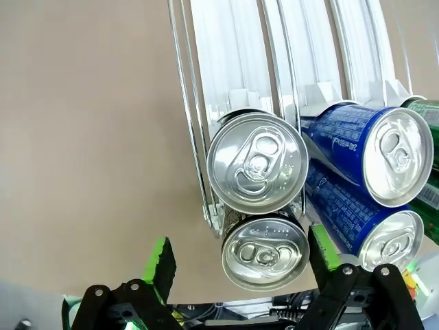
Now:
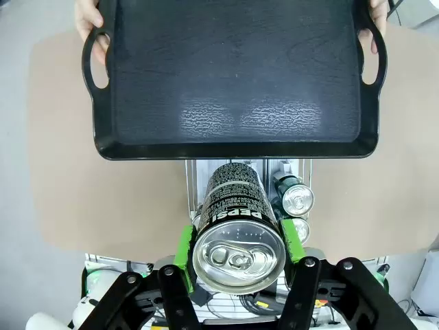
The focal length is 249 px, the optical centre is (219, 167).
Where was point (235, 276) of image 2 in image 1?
moved
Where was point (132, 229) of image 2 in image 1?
[101, 251]
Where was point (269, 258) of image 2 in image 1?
moved
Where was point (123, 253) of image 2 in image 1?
hidden
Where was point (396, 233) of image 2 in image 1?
out of view
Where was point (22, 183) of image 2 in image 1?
[0, 194]
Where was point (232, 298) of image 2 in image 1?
hidden
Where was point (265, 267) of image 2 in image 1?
moved
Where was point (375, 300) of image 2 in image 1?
on the gripper
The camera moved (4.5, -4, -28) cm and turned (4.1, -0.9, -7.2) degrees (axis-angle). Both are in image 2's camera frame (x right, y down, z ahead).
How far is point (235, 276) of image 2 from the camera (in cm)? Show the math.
Same point in image 1: it moved, so can't triangulate
Estimated depth ~ 12.1 cm
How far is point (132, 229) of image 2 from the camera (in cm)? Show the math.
Same point in image 1: (101, 251)
Lens distortion: too large to triangulate
Estimated depth ~ 56.2 cm
